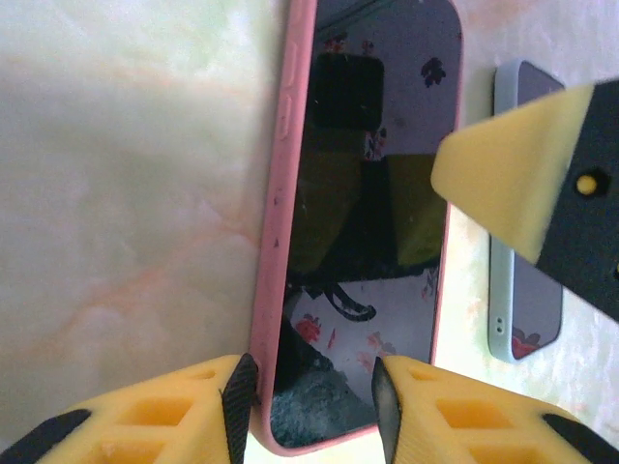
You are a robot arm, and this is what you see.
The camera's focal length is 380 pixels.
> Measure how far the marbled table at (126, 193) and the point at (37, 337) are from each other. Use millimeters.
Around 32 millimeters.
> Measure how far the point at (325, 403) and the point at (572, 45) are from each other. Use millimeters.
Around 292 millimeters.
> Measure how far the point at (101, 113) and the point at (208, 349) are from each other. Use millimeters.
Around 58 millimeters.
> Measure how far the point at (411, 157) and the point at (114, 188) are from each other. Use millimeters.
Around 89 millimeters.
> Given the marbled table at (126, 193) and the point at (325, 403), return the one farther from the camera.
I think the point at (325, 403).
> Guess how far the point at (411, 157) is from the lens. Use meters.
It's 0.125 meters away.
